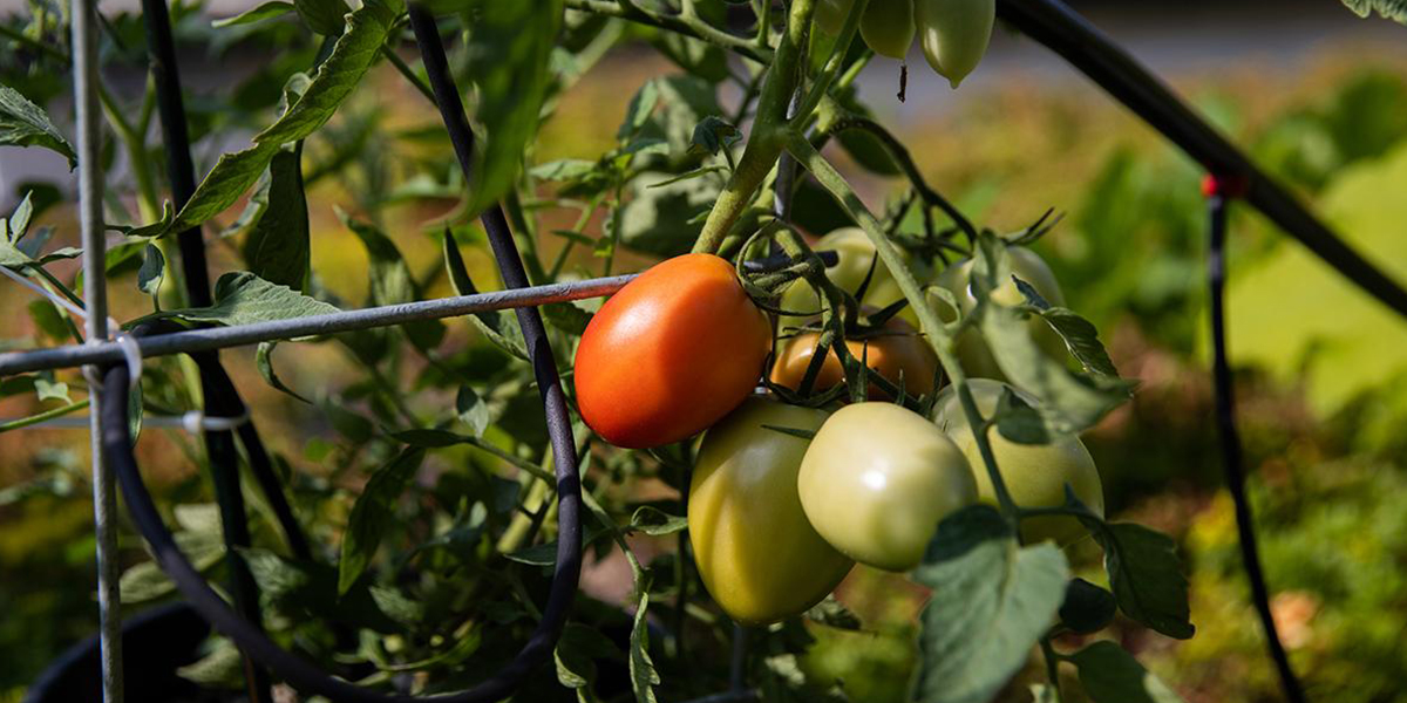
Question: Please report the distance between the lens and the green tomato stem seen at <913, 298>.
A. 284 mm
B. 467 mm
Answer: B

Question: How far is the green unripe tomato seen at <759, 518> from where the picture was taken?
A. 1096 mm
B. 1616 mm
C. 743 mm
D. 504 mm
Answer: D

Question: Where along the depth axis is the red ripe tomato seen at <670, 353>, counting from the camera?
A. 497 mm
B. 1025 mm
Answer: A

